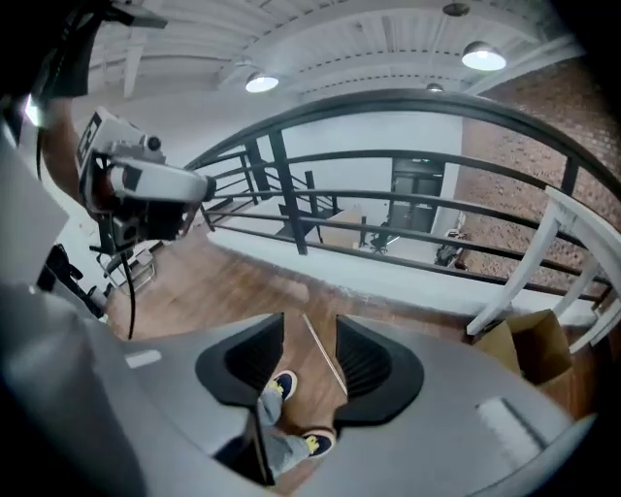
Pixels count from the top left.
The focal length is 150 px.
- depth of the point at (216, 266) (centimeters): 126
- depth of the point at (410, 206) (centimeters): 511
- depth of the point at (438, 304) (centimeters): 61
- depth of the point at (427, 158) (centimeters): 39
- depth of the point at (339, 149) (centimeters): 469
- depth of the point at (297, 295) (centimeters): 89
